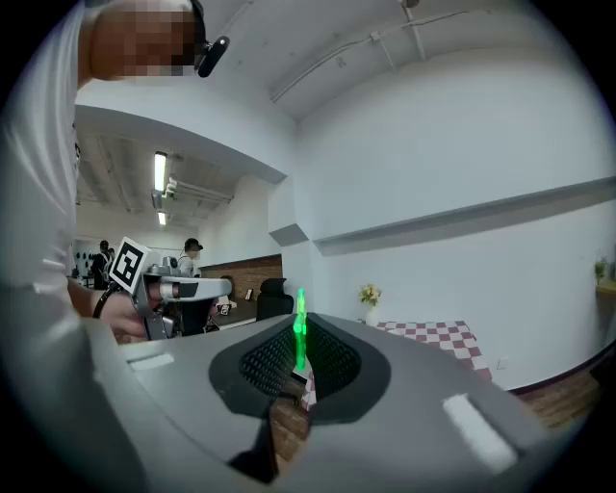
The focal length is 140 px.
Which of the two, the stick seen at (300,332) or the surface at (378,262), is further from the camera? The farther one is the surface at (378,262).
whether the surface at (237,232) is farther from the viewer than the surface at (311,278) yes
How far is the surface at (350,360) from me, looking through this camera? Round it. Estimated at 6 cm.
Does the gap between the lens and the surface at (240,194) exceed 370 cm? no
